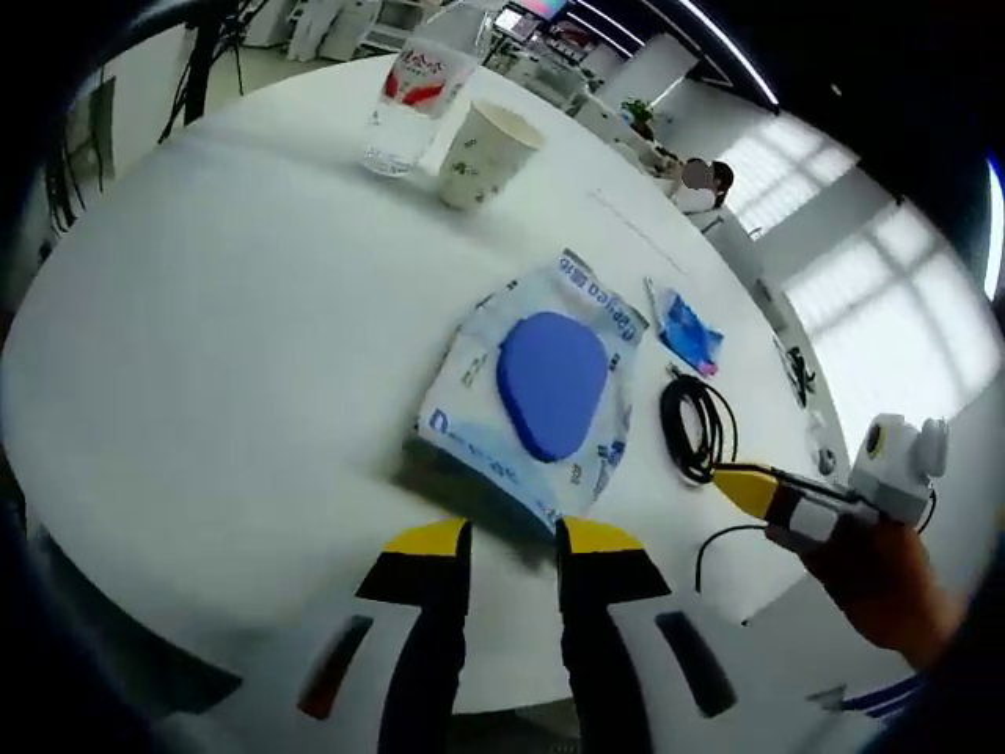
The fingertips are 3.5 centimeters off the table.
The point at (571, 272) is 1.9 centimeters above the table.
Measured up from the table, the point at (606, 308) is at 2.1 centimeters.
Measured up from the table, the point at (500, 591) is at 0.0 centimeters.
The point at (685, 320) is 1.8 centimeters above the table.
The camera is 14.8 centimeters above the table.
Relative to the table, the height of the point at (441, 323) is 0.0 centimeters.
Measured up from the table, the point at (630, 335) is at 1.7 centimeters.
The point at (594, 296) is 2.1 centimeters above the table.
